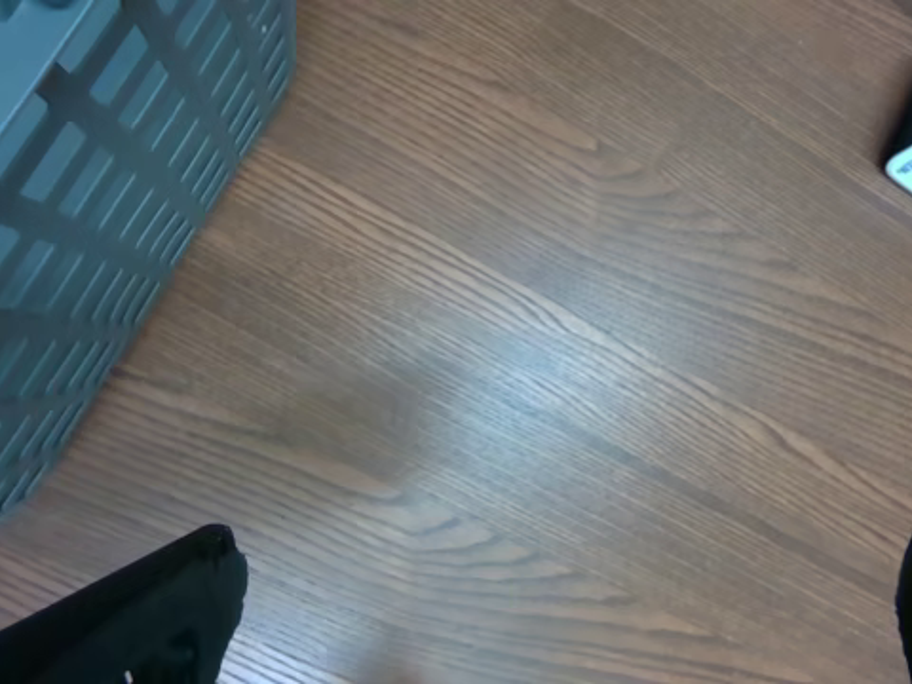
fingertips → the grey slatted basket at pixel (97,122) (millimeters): 201
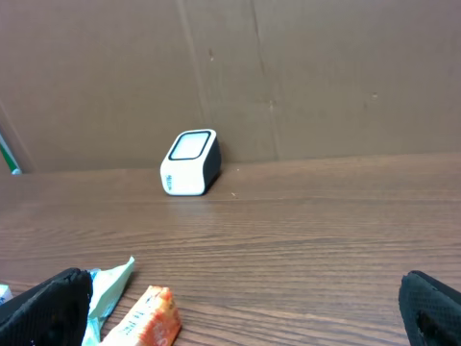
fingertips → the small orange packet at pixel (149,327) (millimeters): 217
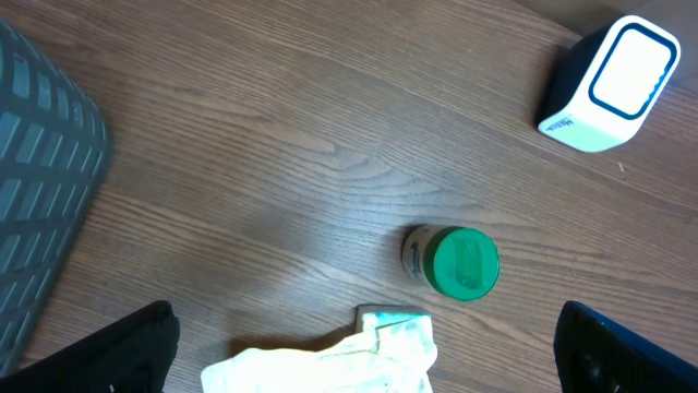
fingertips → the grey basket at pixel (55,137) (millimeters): 238
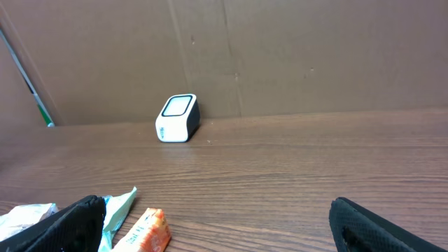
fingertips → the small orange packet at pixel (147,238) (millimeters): 217
